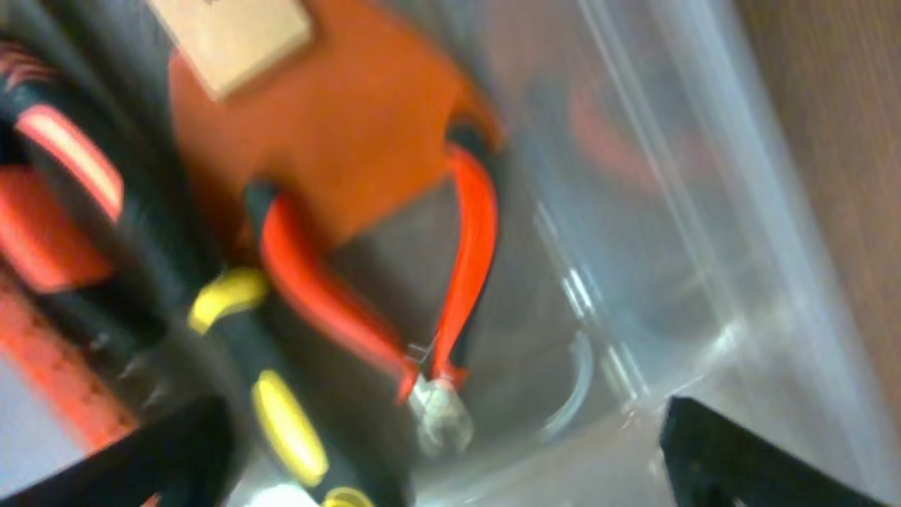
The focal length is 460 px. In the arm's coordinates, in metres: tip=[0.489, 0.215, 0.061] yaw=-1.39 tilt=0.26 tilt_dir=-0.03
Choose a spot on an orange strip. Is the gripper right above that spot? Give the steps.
Orange strip: pixel (42, 124)
Going straight down, the gripper lands at: (436, 321)
Offset right in the image ≈ -0.104 m
Offset up in the image ≈ 0.063 m
Image right, in the arm's axes = (cos(yaw), sin(yaw)) = (cos(-1.39), sin(-1.39)) = (0.180, -0.984)
Image up, in the arm's axes = (-sin(yaw), cos(yaw)) = (0.984, 0.180)
Move = offset right × image right + offset up × image up = -0.104 × (0.180, -0.984) + 0.063 × (0.984, 0.180) = (0.043, 0.114) m
Target = tip + move = (0.489, 0.215) + (0.043, 0.114) = (0.532, 0.329) m
Distance to move = √(0.043² + 0.114²) = 0.122 m
Lined up (within 0.02 m)? 0.122 ≥ 0.02, so no
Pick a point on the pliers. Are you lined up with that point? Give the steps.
Pliers: pixel (320, 296)
Going straight down, the gripper lands at: (436, 321)
Offset right in the image ≈ -0.036 m
Offset up in the image ≈ 0.012 m
Image right, in the arm's axes = (cos(yaw), sin(yaw)) = (cos(-1.39), sin(-1.39)) = (0.180, -0.984)
Image up, in the arm's axes = (-sin(yaw), cos(yaw)) = (0.984, 0.180)
Move = offset right × image right + offset up × image up = -0.036 × (0.180, -0.984) + 0.012 × (0.984, 0.180) = (0.005, 0.038) m
Target = tip + move = (0.489, 0.215) + (0.005, 0.038) = (0.494, 0.253) m
Distance to move = √(0.005² + 0.038²) = 0.038 m
Lined up (within 0.02 m)? 0.038 ≥ 0.02, so no
